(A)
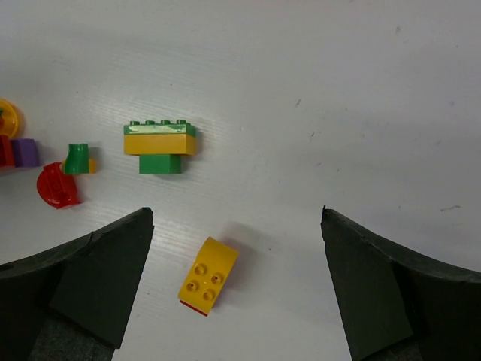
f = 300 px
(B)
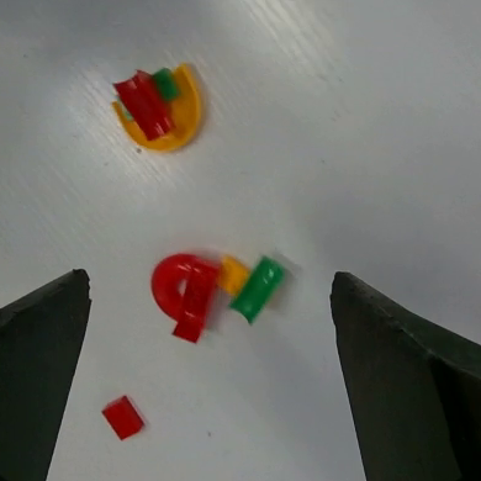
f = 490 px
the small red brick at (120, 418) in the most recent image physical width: 2.0 cm
